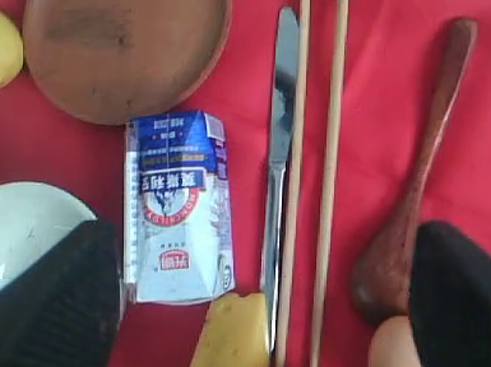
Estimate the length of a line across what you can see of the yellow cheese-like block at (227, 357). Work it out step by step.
True span: about 4.1 cm
Opposite edges: (193, 357), (268, 357)
Span in the image = 268 - 193 = 75 px
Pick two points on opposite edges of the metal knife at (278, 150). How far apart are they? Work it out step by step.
True span: about 17.4 cm
Opposite edges: (266, 300), (290, 10)
Span in the image = sqrt((290 - 266)^2 + (300 - 10)^2) = 291 px
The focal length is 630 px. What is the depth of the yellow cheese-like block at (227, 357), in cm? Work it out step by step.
Depth = focal length * true span / span in the image = 630 * 4.1 / 75 = 34.4 cm
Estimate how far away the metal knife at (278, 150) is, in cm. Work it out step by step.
Depth = focal length * true span / span in the image = 630 * 17.4 / 291 = 37.7 cm
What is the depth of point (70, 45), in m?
0.426
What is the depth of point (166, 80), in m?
0.401
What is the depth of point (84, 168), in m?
0.409
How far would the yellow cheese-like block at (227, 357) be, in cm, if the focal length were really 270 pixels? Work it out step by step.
Depth = focal length * true span / span in the image = 270 * 4.1 / 75 = 14.8 cm
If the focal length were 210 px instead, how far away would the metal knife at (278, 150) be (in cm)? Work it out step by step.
Depth = focal length * true span / span in the image = 210 * 17.4 / 291 = 12.6 cm
